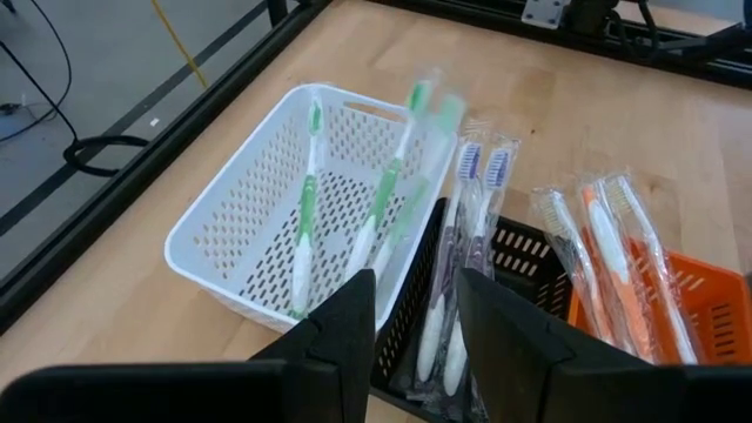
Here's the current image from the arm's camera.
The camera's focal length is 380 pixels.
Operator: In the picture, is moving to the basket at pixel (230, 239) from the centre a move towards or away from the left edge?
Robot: Towards.
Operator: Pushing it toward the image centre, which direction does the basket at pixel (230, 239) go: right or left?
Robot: Right.
